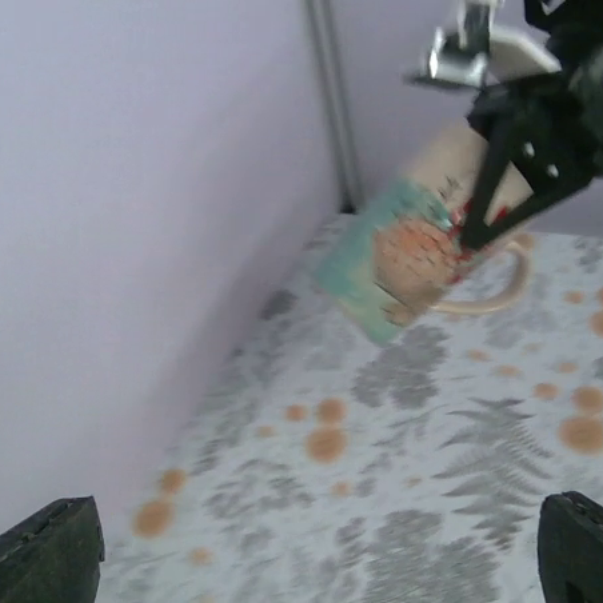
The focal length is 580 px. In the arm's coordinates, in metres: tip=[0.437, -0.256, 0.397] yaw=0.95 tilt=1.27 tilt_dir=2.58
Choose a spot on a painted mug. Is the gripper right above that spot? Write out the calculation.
Painted mug: at (395, 263)
Spot straight below the gripper: below the picture
Offset right in the picture ≈ 0.024 m
Offset up in the picture ≈ 0.242 m
Picture right, in the arm's axes = (cos(yaw), sin(yaw)) = (cos(0.95), sin(0.95)) = (0.582, 0.813)
Picture up, in the arm's axes = (-sin(yaw), cos(yaw)) = (-0.813, 0.582)
Move = offset right × picture right + offset up × picture up = 0.024 × (0.582, 0.813) + 0.242 × (-0.813, 0.582) = (-0.183, 0.160) m
New position = tip + move = (0.437, -0.256) + (-0.183, 0.160) = (0.254, -0.096) m
Length of the move = √((-0.183)² + 0.160²) = 0.243 m
Lined up (within 0.02 m)? 0.243 ≥ 0.02, so no
